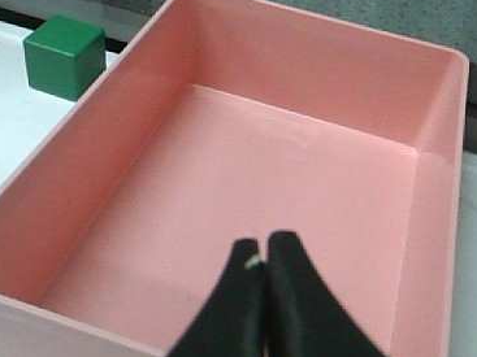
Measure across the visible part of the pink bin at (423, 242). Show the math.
Real size ≈ 25.2 cm
Edges: (0, 190), (457, 221)
Apparent size = √((457 − 0)² + (221 − 190)²) = 458 px
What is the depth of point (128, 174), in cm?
48.5
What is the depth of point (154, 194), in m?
0.474
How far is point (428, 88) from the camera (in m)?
0.522
